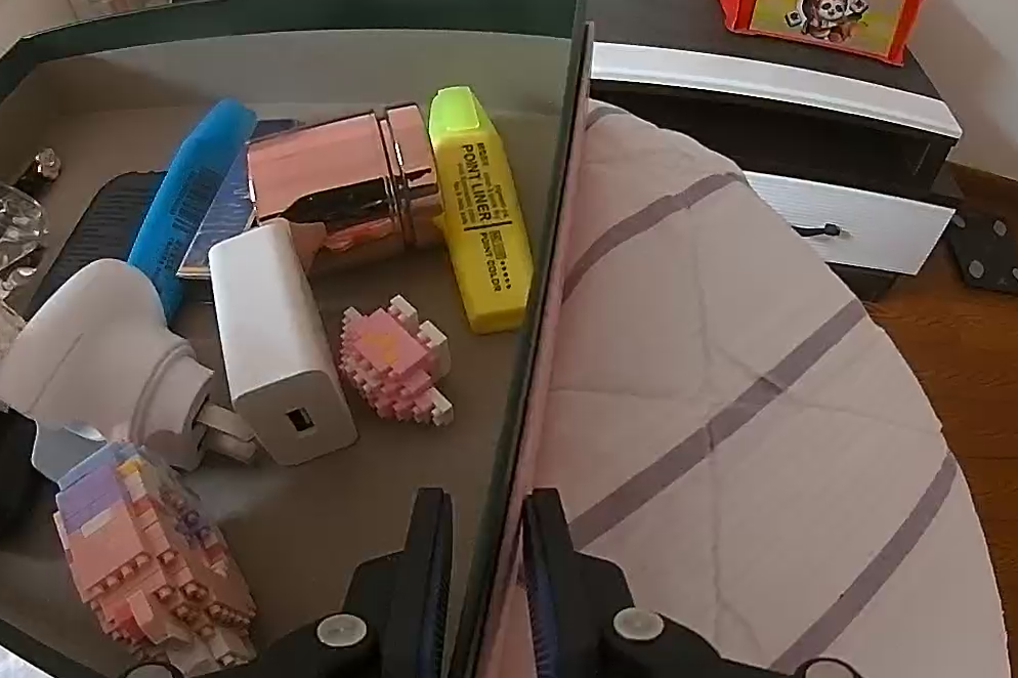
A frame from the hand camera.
Is the claim 'the white charger is not on the right side of the photo' correct?
Yes
If a printed copy of the photo were rotated by 180 degrees twice, where would the white charger be, right or left?
Left
